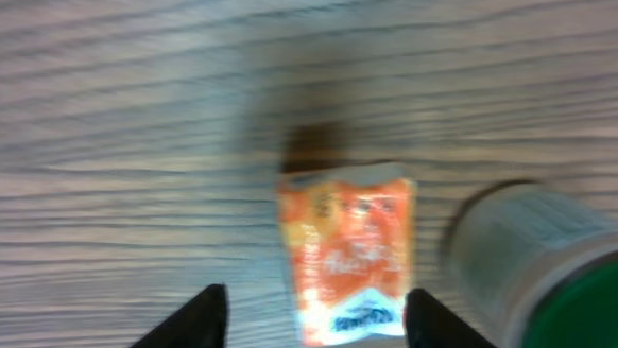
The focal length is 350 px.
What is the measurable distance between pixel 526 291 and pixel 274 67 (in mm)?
119

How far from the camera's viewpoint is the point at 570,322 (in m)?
0.092

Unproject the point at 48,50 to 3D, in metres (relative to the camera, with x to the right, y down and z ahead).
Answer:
(-0.097, -0.046, 0.130)

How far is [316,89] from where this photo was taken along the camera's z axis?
13.8cm

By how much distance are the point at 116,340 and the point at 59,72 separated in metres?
0.131

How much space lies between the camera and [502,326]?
0.116 meters

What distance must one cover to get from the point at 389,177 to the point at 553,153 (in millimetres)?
88

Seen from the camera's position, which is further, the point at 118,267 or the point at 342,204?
the point at 118,267

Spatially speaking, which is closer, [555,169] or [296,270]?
[296,270]

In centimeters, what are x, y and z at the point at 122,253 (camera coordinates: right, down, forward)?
(-8.5, 3.6, 15.9)

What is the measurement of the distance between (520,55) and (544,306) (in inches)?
3.78

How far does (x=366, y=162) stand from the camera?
0.149 m

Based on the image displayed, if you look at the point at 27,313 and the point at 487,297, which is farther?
the point at 27,313

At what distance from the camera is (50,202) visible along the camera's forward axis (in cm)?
14.9

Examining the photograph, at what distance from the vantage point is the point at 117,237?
156 millimetres

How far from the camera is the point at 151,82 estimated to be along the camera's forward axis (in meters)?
0.135

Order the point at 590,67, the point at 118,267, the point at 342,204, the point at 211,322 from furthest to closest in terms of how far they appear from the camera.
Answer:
the point at 118,267, the point at 590,67, the point at 342,204, the point at 211,322

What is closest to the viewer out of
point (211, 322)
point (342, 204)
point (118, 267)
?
point (211, 322)

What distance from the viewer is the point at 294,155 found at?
0.147 m

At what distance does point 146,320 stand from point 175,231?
5.4 centimetres

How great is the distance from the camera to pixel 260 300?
171 millimetres

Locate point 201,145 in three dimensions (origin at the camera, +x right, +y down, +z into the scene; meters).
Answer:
(-0.045, -0.012, 0.144)

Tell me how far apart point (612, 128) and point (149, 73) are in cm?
19.7
